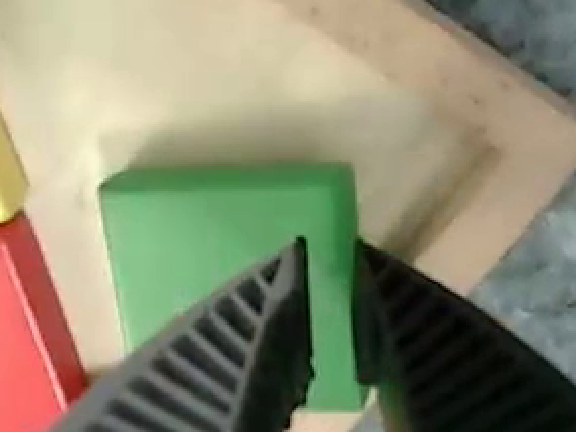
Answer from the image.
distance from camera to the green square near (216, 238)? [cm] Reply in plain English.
About 13.9 centimetres from the camera.

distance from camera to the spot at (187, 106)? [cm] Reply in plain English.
About 13.9 centimetres from the camera.

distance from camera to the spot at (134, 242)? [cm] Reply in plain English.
About 14.2 centimetres from the camera.

